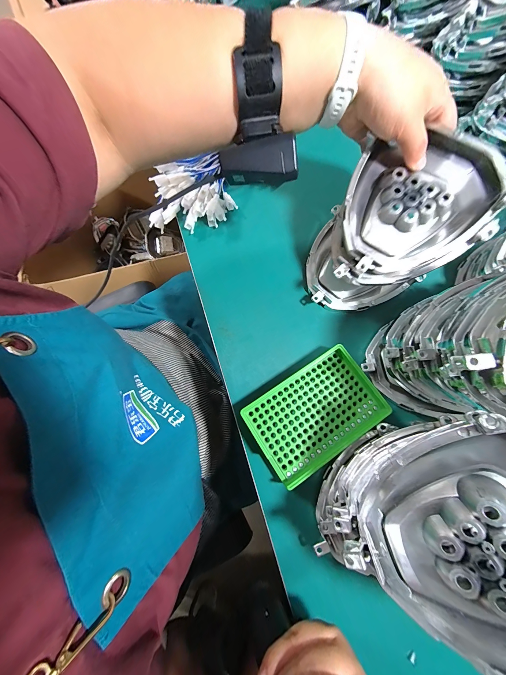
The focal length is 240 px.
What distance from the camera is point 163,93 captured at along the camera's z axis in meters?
0.18

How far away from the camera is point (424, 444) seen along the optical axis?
0.17 meters

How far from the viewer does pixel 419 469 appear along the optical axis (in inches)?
6.54

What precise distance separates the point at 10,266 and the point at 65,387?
4.22 inches

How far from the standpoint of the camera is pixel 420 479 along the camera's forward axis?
0.17 meters

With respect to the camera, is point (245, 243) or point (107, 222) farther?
point (107, 222)

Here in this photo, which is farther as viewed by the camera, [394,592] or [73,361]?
[73,361]

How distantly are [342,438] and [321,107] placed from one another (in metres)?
0.32

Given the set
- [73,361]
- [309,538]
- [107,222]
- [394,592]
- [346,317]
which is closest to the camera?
[394,592]

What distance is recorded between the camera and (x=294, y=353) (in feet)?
0.99

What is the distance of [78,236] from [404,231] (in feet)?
3.88

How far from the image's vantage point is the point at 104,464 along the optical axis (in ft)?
0.72

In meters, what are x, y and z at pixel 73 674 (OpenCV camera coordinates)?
(-0.112, 0.210, 0.150)

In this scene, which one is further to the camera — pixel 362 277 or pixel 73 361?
pixel 362 277

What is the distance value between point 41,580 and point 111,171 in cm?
31.5

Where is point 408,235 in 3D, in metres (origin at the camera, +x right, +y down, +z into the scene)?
(0.156, -0.102, 0.241)

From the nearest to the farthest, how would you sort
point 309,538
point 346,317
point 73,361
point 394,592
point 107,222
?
point 394,592
point 73,361
point 309,538
point 346,317
point 107,222

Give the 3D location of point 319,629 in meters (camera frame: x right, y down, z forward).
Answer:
(0.052, 0.227, 0.187)

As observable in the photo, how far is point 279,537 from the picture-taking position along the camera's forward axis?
248mm

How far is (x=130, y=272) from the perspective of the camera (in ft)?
1.95

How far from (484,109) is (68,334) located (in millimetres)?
580

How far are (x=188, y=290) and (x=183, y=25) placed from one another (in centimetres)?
37.9

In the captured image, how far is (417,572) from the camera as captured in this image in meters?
0.15
